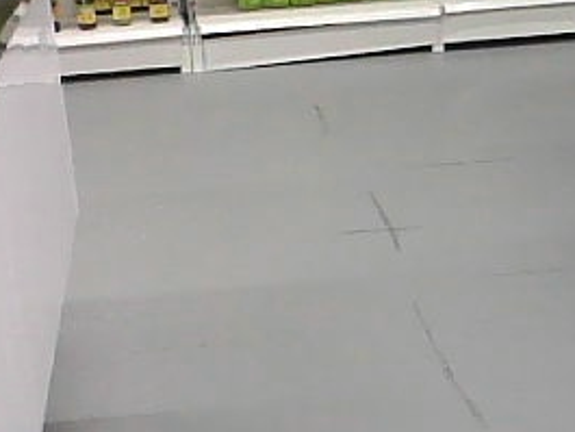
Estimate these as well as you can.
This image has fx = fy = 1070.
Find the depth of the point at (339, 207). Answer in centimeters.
From where the picture was taken, the point at (339, 207) is about 265.7 centimeters away.
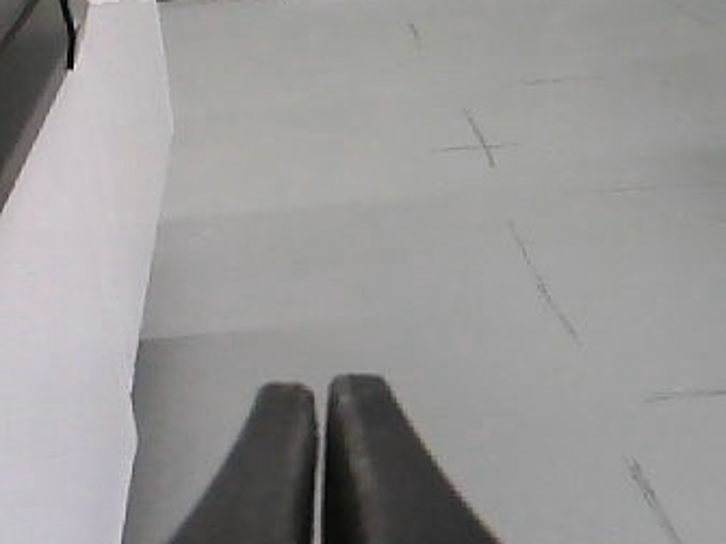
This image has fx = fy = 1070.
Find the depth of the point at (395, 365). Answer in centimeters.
From where the picture was taken, the point at (395, 365) is about 176.1 centimeters away.
